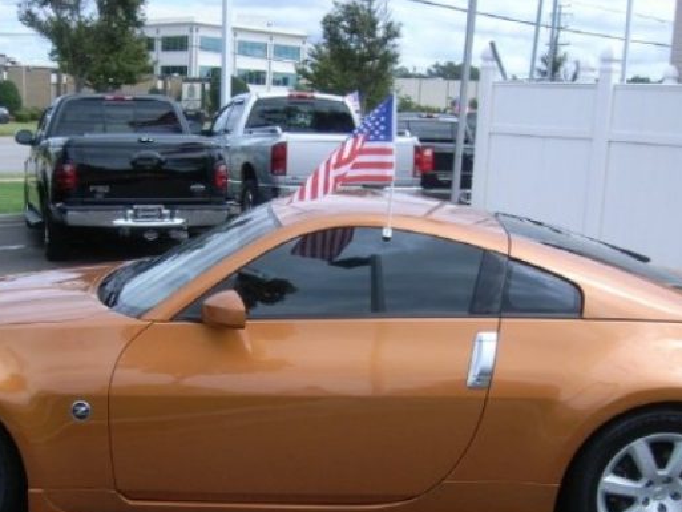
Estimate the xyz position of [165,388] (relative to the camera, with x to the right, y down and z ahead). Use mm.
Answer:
(-680, 514, 4188)

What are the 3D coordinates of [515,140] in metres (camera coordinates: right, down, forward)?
(1.64, -1.08, 10.47)

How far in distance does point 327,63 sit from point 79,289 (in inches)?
1307

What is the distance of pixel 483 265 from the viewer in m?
4.44

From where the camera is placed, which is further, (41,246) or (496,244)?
(41,246)

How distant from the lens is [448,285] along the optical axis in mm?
4410

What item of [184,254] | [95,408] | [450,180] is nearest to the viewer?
[95,408]

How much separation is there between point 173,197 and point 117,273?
606 cm

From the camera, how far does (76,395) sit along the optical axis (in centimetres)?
419

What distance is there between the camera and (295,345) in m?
4.25

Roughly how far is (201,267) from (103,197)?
6.85 m

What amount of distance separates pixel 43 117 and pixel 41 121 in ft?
0.56

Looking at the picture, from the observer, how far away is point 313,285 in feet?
14.5

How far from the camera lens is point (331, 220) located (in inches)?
179

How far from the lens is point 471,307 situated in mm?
4371

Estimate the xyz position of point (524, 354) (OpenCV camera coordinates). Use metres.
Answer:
(0.71, 0.38, 4.26)

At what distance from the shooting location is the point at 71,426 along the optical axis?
4185mm

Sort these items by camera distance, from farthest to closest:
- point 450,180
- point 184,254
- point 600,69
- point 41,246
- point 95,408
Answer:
point 450,180
point 41,246
point 600,69
point 184,254
point 95,408

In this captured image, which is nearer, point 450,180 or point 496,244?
point 496,244

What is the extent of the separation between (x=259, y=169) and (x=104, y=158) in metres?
2.95

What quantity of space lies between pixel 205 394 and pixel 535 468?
1.31m

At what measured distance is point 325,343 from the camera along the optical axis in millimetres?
4260

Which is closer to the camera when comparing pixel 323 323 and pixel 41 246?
pixel 323 323
